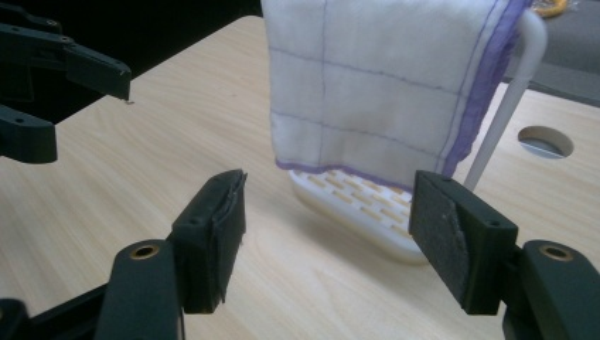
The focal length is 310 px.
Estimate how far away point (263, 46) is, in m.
0.522
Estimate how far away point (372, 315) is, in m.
0.233
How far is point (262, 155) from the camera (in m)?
0.357
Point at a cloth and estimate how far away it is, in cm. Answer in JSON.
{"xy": [388, 67], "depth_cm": 16.1}
